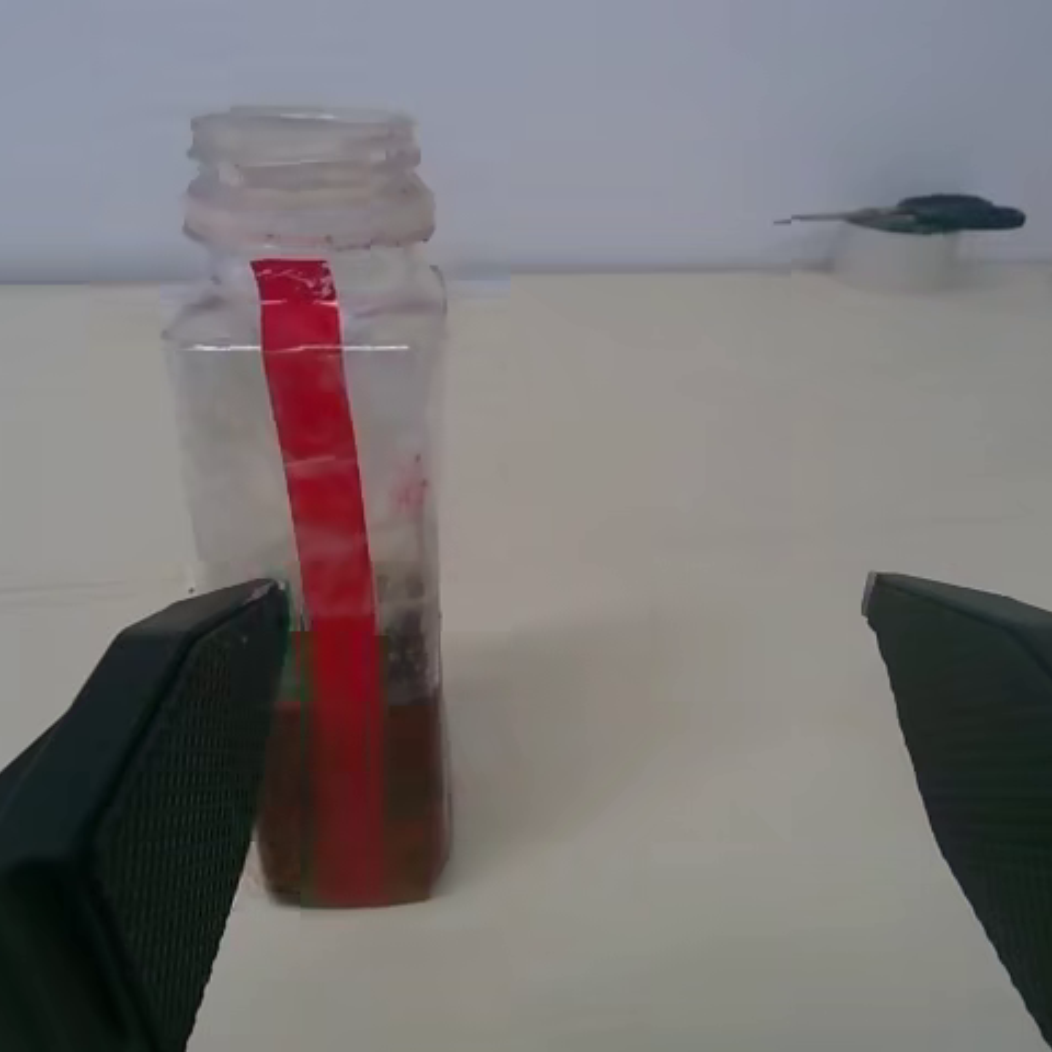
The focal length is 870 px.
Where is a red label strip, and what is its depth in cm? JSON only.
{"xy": [303, 356], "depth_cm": 13.0}
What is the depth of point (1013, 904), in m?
0.074
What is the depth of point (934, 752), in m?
0.089
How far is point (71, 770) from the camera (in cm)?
6.2
